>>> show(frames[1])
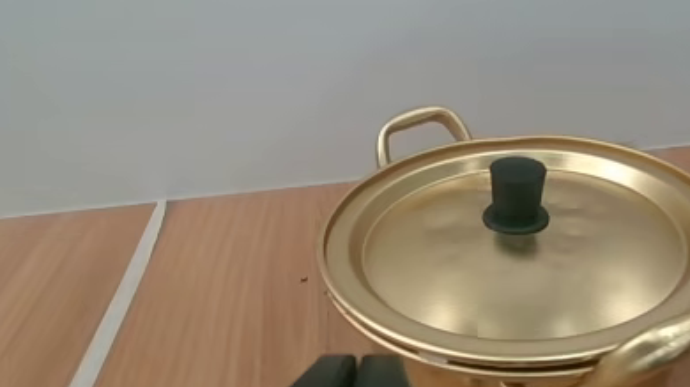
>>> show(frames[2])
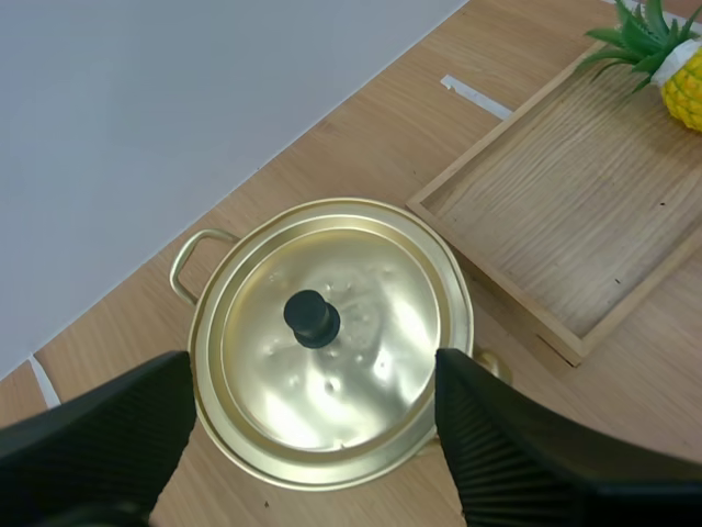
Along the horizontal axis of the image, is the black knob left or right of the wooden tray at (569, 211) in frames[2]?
left
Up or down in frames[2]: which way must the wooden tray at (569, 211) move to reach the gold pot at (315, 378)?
down
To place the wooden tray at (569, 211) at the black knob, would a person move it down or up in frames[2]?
down
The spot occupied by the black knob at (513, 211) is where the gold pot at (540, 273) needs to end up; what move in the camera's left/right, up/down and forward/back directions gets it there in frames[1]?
left by 0.3 inches, up by 0.9 inches, forward by 0.7 inches
